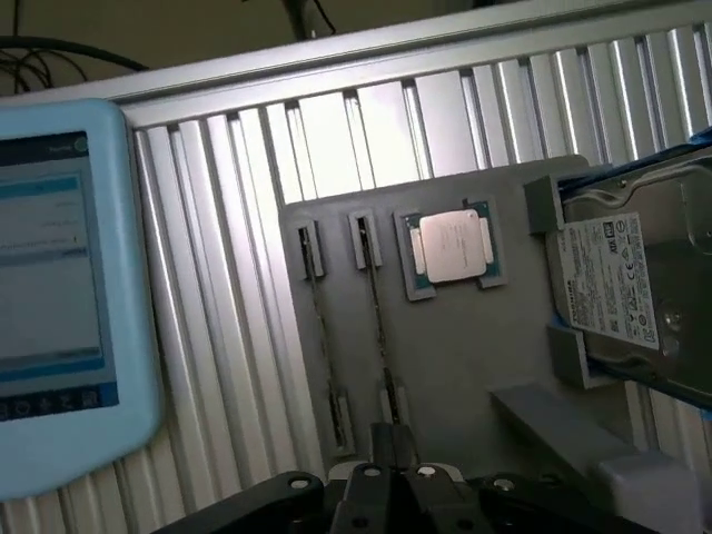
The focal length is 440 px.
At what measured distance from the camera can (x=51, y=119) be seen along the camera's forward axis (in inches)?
10.10

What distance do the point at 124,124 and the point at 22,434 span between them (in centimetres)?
19.2

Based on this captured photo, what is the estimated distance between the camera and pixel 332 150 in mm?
292

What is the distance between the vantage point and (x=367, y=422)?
0.939 feet

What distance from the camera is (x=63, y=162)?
0.259 metres

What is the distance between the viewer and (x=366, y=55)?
295mm

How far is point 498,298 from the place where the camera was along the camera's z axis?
287mm

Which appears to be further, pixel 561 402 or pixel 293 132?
pixel 293 132

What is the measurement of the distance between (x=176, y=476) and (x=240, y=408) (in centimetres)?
6.3

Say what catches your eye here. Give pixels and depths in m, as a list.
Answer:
- ram stick [377,323]: 0.284 m
- hard drive [612,288]: 0.216 m
- gray tray [466,357]: 0.287 m
- slatted metal table [223,221]: 0.293 m
- square silver processor [451,245]: 0.273 m

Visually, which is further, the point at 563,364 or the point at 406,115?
the point at 406,115

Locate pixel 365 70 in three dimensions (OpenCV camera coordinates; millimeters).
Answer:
(7, -135, 292)

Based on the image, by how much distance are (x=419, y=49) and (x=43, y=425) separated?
33.4cm

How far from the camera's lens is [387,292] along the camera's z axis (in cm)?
28.6

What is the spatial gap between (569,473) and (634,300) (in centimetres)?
8.3

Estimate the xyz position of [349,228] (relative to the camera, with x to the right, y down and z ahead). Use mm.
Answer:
(-3, -28, 282)

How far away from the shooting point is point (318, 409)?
289 millimetres
